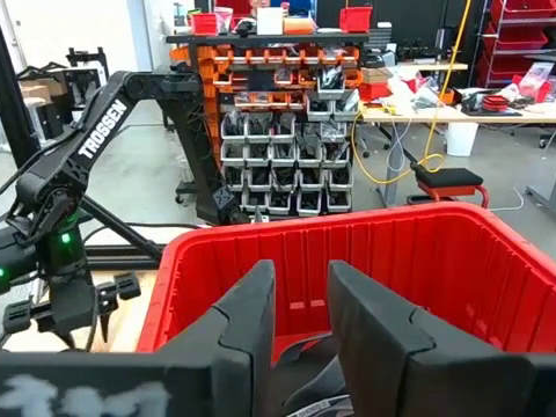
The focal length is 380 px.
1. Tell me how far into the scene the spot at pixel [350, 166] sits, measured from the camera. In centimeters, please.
Somewhere near 239.8 cm.
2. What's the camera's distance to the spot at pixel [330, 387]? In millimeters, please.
I'd say 420 mm.
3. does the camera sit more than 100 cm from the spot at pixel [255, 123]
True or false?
True
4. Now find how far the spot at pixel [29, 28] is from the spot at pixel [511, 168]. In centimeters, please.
Looks like 604.8 cm.
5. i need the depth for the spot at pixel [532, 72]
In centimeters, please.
The spot at pixel [532, 72] sits about 250.3 cm away.
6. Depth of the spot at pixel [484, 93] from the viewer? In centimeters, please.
Roughly 246.3 cm from the viewpoint.
